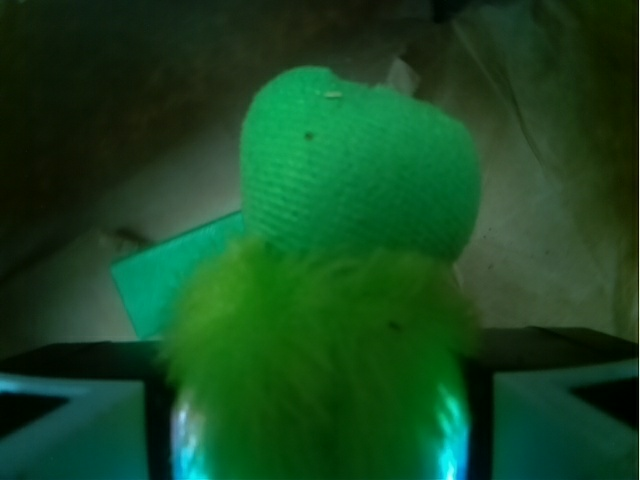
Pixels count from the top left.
Input: How far off is the surface at column 15, row 130 from the surface at column 504, row 91, in cm?
Output: roughly 17.4 cm
Input: I'd like the distance from the camera to the surface at column 15, row 130. (in cm)
Output: roughly 9.5 cm
Input: Depth estimate for the surface at column 117, row 251, please. (in cm)
Output: roughly 13.1 cm
Input: What is the distance between the camera and the surface at column 479, row 268, in cm?
Output: roughly 12.6 cm
Input: What is the distance between the camera and the surface at column 65, row 275, in cm?
Output: roughly 13.1 cm
Input: Give me the direct distance from the surface at column 65, row 275 to the surface at column 479, row 268. (in cm)
Output: roughly 16.6 cm
Input: At what distance from the camera does the surface at column 504, row 91 appear, in cm?
Output: roughly 12.4 cm
